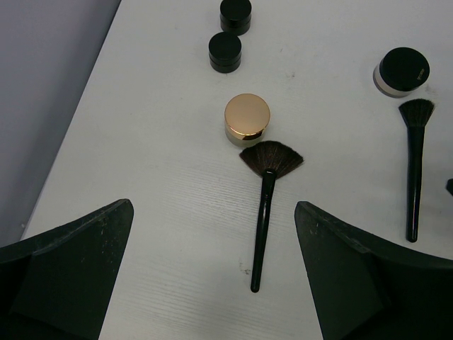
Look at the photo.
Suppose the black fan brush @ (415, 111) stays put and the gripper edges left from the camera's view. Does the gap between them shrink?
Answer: No.
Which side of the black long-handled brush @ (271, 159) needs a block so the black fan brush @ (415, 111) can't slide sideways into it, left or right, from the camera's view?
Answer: Right.
